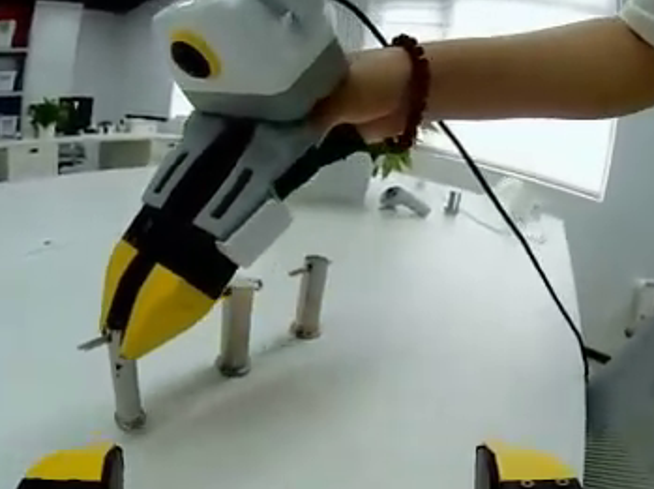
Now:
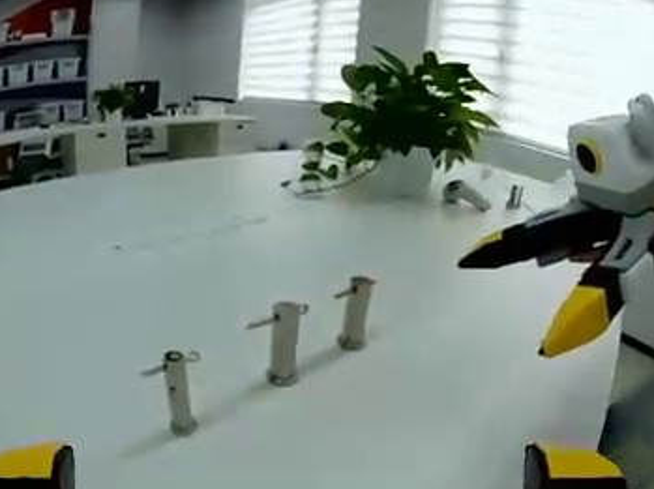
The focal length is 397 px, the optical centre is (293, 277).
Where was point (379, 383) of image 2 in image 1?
[339, 370]
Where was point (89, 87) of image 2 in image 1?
[23, 102]
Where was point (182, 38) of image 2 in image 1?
[118, 55]
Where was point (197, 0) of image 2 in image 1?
[136, 17]
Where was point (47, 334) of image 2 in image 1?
out of view
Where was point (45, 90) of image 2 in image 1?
out of view
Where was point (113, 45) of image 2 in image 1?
[50, 60]
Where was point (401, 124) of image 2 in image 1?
hidden
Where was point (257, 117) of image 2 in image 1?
hidden
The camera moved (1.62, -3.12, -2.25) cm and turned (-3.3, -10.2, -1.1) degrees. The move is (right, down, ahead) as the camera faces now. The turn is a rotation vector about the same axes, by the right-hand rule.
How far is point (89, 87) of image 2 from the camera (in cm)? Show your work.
In image 1: (23, 102)
Lens distortion: too large to triangulate
Depth ~ 416.3 cm
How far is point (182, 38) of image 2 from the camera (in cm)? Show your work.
In image 1: (118, 55)
Lens distortion: too large to triangulate
Depth ~ 468.4 cm
